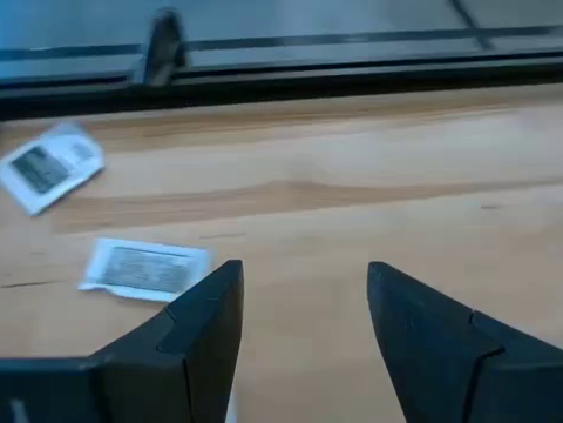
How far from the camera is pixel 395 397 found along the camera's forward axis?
0.572ft

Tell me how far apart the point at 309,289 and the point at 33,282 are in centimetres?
14.4

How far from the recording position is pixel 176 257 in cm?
20.6

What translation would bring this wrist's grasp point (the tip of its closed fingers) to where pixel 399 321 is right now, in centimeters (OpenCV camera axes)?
(1.7, 0.4, -2.5)

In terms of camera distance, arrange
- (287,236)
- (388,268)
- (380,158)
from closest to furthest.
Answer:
(388,268) < (287,236) < (380,158)

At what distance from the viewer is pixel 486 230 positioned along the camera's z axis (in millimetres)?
224

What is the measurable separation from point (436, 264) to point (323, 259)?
63 millimetres

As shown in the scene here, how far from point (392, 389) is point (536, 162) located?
7.21 inches

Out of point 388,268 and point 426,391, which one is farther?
point 388,268

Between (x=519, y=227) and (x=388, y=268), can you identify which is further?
(x=519, y=227)

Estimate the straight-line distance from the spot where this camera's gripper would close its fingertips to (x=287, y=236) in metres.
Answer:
0.107

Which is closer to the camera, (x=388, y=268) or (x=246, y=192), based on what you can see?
(x=388, y=268)

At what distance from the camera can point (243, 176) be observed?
237mm

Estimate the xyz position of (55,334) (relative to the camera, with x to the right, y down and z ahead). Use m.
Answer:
(-0.110, 0.060, 0.181)

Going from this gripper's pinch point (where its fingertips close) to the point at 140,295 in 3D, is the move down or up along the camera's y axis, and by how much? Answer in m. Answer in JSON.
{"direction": "down", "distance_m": 0.023}

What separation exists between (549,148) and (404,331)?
0.815ft

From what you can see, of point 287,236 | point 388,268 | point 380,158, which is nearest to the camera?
point 388,268

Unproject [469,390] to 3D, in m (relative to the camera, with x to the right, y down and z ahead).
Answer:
(0.030, 0.029, 0.061)

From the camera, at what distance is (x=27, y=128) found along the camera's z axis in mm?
248

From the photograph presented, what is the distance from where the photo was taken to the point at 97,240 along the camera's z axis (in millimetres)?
209

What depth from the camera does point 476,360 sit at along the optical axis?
0.059 meters

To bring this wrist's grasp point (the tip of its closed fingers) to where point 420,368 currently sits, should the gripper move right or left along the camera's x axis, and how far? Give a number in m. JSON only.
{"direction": "right", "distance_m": 0.019}

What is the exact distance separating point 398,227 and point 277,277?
78 mm

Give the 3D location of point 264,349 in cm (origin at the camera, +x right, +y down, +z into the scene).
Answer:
(-0.8, 6.7, 18.3)

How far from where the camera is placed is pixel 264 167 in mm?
241

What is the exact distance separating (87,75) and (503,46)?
0.308 metres

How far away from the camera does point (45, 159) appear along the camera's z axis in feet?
0.771
